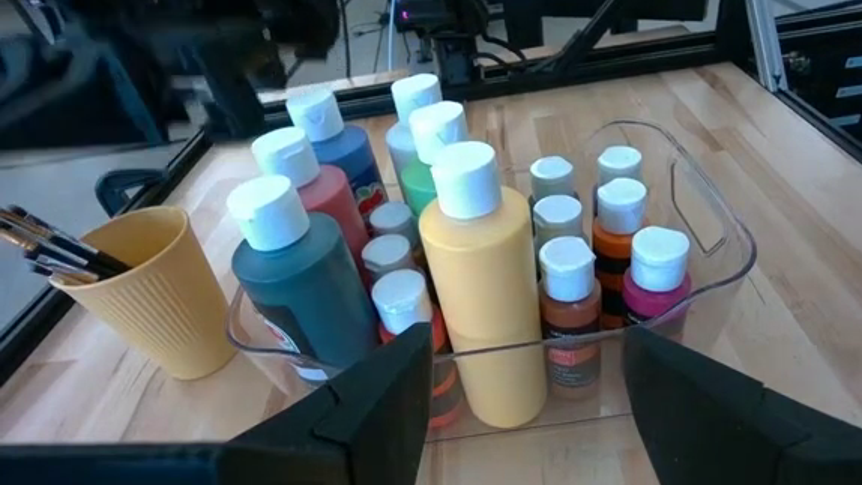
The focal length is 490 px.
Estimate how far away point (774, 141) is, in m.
0.481
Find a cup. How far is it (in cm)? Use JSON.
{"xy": [158, 302], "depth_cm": 30.1}
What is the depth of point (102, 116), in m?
0.255
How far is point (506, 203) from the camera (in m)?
0.211
